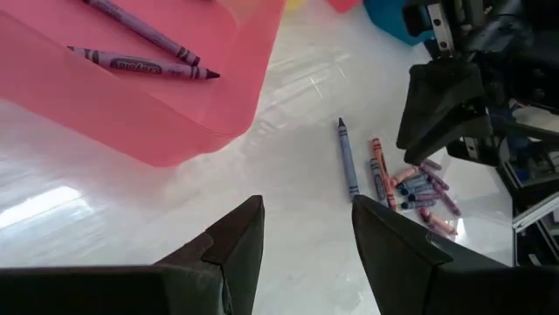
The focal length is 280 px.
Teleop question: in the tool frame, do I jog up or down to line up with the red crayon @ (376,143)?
down
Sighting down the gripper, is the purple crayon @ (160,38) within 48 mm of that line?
nope
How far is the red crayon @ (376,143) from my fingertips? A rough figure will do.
approx. 21 cm
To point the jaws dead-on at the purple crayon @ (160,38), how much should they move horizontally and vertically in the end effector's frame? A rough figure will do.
10 cm left, then 7 cm up
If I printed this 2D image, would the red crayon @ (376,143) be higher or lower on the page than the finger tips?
higher
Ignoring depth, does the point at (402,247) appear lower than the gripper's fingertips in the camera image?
yep
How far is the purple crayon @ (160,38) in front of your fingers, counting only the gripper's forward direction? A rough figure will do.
approx. 12 cm
